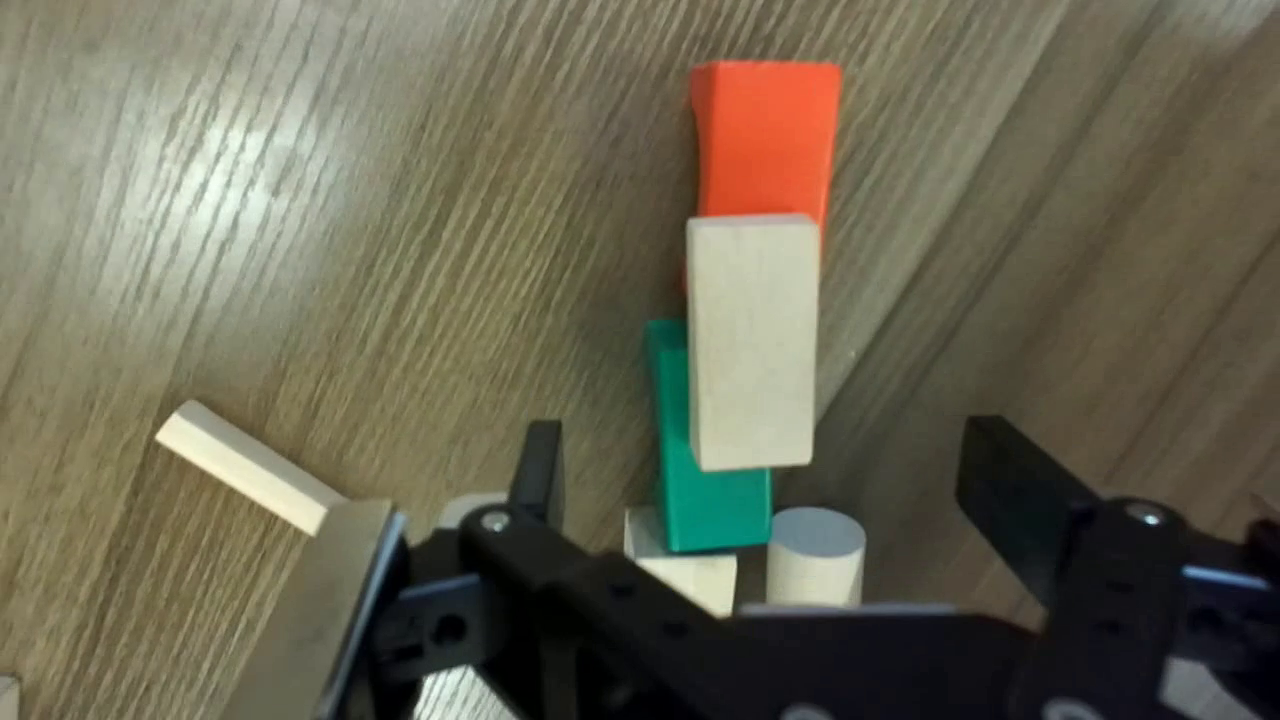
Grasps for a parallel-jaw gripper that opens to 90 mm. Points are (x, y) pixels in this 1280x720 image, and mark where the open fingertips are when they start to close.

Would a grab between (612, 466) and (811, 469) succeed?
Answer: No

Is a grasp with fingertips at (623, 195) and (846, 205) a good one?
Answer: Yes

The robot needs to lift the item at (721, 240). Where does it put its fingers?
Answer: [[627, 254], [834, 259]]

